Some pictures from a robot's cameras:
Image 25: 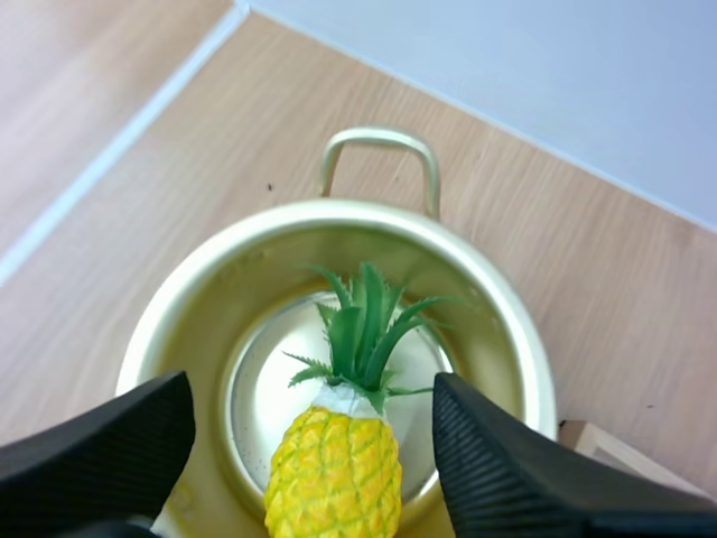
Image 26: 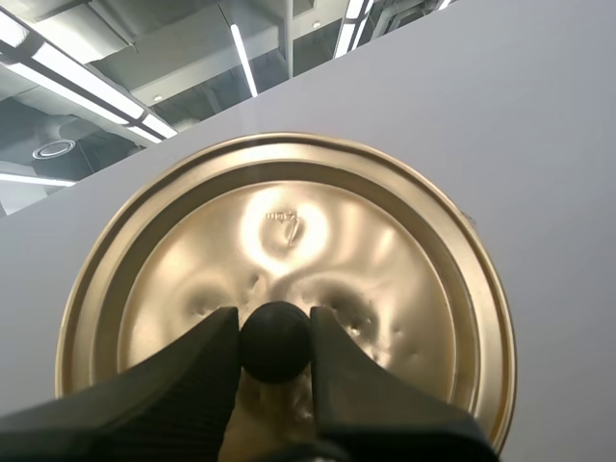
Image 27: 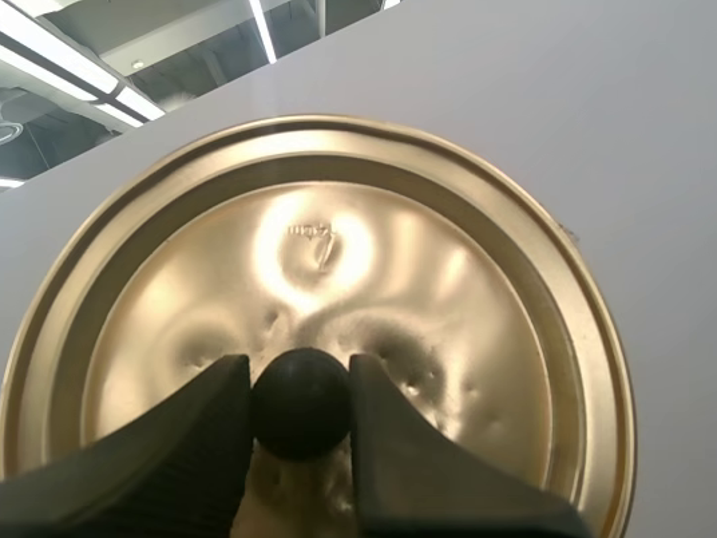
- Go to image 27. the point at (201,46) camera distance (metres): 0.455
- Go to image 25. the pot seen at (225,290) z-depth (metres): 0.194
